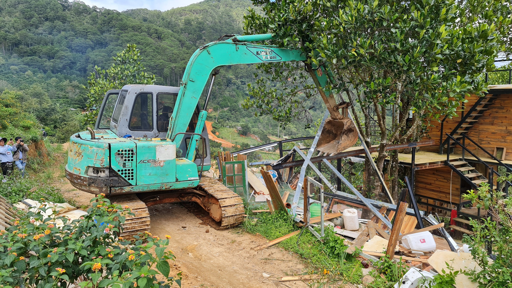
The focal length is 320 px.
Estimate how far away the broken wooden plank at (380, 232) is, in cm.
607.4
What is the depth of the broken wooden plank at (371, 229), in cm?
595.3
